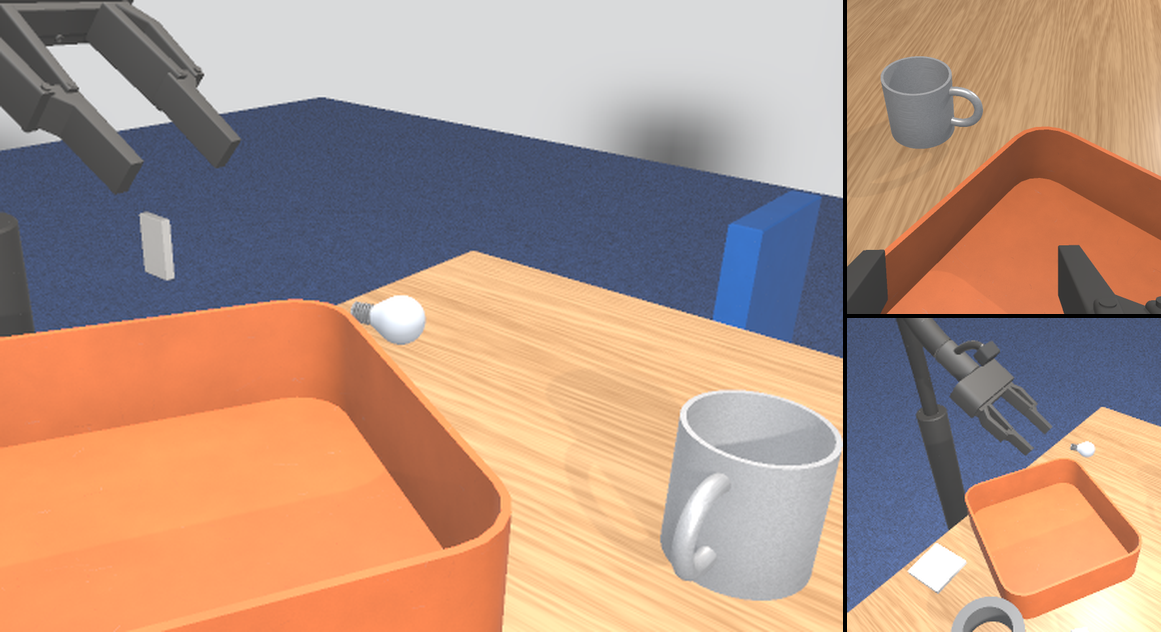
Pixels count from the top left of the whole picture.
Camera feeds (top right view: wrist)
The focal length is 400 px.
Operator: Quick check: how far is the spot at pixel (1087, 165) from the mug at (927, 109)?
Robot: 17.7cm
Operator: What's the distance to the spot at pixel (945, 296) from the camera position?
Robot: 33.3cm
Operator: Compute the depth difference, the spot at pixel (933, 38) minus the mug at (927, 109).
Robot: 21.8cm
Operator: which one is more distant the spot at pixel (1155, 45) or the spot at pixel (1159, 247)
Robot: the spot at pixel (1155, 45)
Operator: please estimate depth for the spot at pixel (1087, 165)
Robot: 38.7cm
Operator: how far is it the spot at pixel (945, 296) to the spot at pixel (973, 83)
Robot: 31.4cm
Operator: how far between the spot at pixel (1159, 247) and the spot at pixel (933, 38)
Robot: 46.2cm
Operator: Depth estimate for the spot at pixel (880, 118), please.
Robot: 49.5cm
